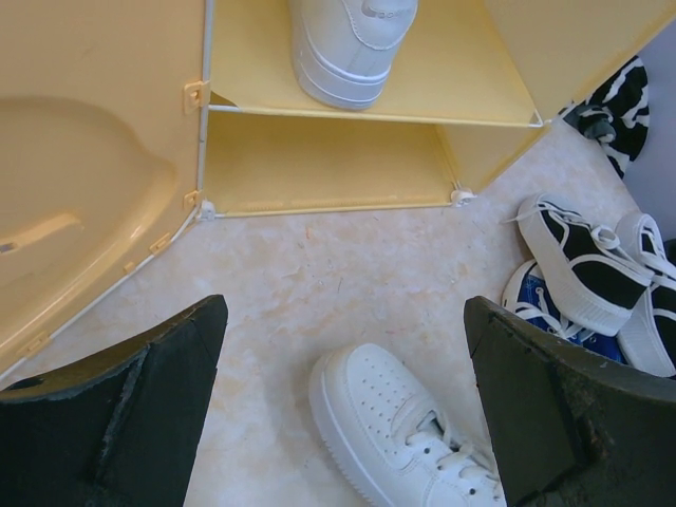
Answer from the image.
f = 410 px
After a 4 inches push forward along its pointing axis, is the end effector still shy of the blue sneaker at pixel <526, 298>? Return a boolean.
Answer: true
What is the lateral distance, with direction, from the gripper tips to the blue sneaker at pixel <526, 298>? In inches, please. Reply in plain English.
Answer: The off-center distance of the blue sneaker at pixel <526, 298> from the gripper centerline is 8.5 inches right.
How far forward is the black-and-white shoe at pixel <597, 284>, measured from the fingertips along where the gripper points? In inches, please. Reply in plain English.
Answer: Depth-wise, along the approach, the black-and-white shoe at pixel <597, 284> lies in front of the fingers by 6.7 inches.
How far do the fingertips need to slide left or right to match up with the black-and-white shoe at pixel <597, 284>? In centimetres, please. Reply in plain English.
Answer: For the fingers to line up with the black-and-white shoe at pixel <597, 284>, the hand should shift 26.1 centimetres right.
